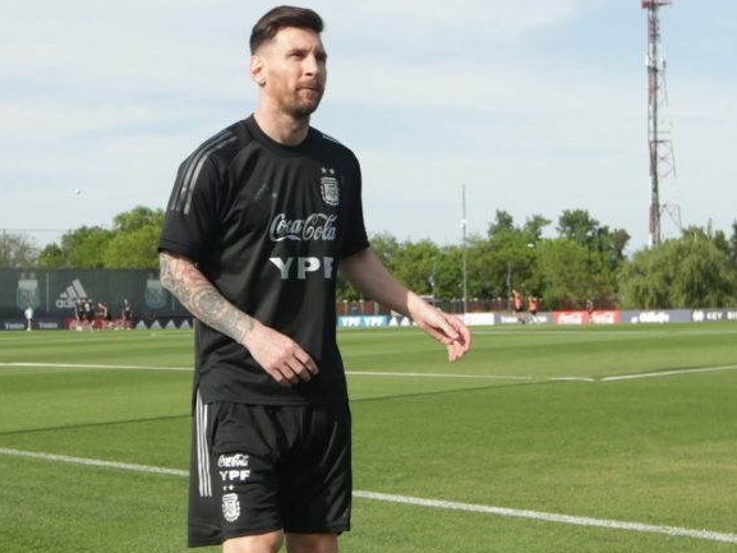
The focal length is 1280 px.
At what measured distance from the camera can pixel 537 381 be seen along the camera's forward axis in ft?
60.1

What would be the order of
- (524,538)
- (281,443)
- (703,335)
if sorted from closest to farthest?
(281,443) → (524,538) → (703,335)

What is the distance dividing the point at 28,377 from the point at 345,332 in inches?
1150

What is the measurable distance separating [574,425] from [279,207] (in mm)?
8646

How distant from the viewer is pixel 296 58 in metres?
3.80

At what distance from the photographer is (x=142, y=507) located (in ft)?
25.4

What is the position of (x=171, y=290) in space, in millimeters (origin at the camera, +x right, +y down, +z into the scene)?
(-591, 42, 3884)

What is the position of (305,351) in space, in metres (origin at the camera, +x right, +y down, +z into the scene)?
(-0.18, 0.22, 3.77)

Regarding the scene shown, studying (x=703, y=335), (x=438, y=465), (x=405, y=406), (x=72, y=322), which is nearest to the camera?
(x=438, y=465)

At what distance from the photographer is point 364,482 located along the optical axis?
28.4ft

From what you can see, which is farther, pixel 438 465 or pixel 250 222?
pixel 438 465

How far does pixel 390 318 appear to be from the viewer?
7561cm

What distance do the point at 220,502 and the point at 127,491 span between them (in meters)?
4.88

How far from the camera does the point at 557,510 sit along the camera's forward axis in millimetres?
7391

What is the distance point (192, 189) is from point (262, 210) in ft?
0.72

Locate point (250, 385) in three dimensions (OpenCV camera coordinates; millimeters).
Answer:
(-343, 318, 3771)

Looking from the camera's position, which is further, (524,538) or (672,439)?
(672,439)

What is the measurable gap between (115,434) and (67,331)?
53.2 metres

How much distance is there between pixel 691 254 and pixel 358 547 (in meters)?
68.2

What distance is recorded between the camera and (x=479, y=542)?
6487mm

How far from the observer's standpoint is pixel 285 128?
389 cm

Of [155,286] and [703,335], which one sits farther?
[155,286]

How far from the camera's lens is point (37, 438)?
38.4 feet
